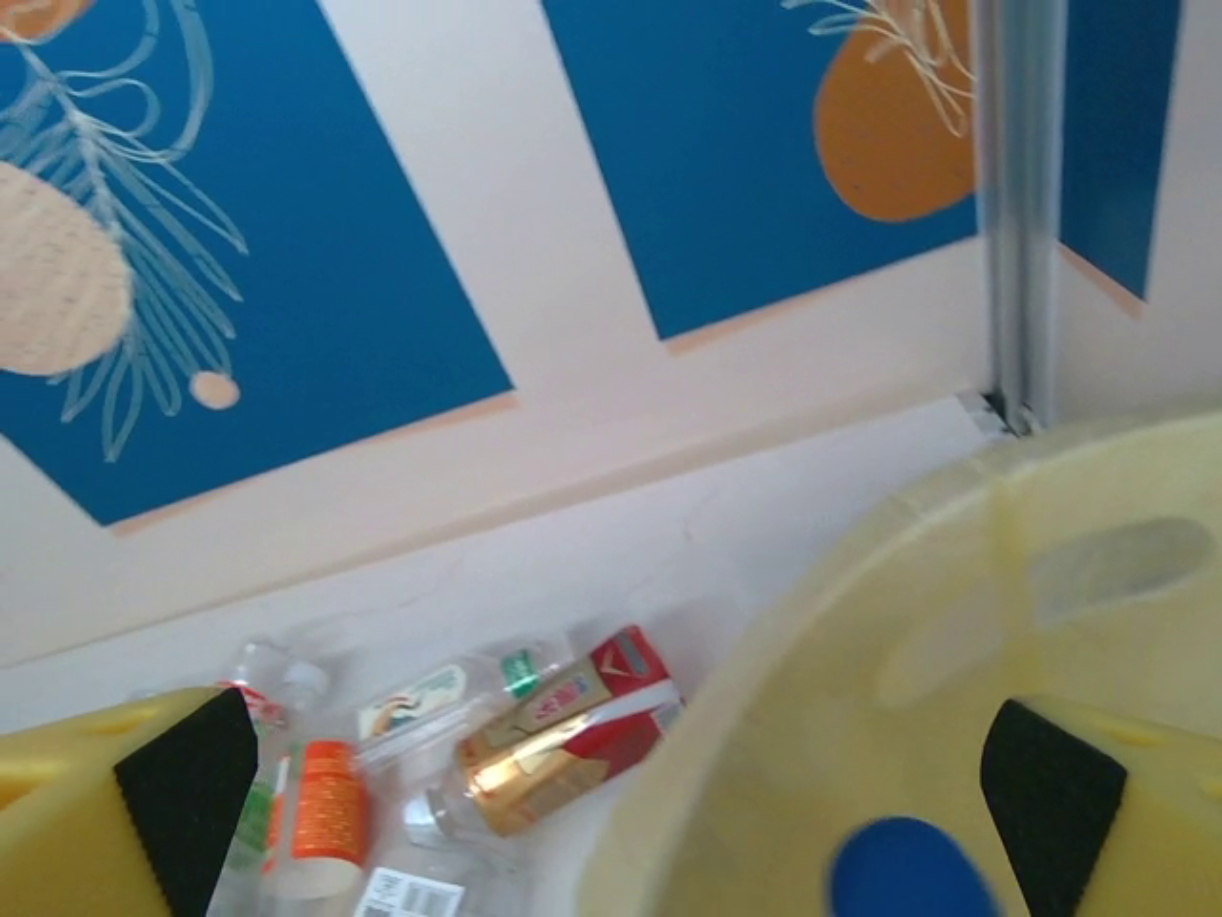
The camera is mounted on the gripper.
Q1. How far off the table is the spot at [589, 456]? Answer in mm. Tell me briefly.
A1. Measured up from the table, the spot at [589, 456] is at 39 millimeters.

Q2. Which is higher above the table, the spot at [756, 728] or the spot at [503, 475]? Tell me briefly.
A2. The one that's higher is the spot at [756, 728].

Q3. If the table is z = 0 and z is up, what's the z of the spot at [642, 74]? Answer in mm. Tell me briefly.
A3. Measured up from the table, the spot at [642, 74] is at 317 millimeters.

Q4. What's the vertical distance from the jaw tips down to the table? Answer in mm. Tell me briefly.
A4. The fingertips are 350 millimeters off the table.

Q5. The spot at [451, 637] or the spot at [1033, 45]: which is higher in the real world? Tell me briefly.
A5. The one that's higher is the spot at [1033, 45].

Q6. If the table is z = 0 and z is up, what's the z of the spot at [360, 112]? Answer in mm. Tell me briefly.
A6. Relative to the table, the height of the spot at [360, 112] is 357 millimeters.

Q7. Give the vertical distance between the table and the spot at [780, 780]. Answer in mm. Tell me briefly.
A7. The spot at [780, 780] is 278 millimeters above the table.

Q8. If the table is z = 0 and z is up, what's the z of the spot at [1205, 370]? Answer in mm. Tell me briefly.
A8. Relative to the table, the height of the spot at [1205, 370] is 115 millimeters.

